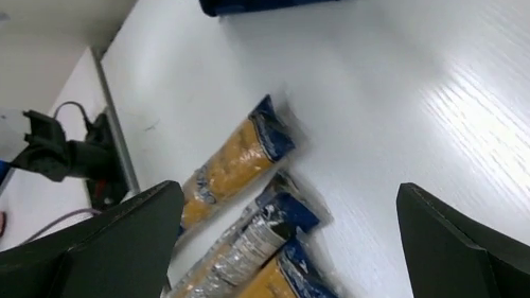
[request] What is the lateral distance, with direction, from the gripper tips to the slanted packet at pixel <279, 212>, in cm? Number only. Positive means right.
[reply] -2.0
[request] Distance of the slanted packet at pixel <279, 212> from the lens, in cm? Number only.
[reply] 41.9
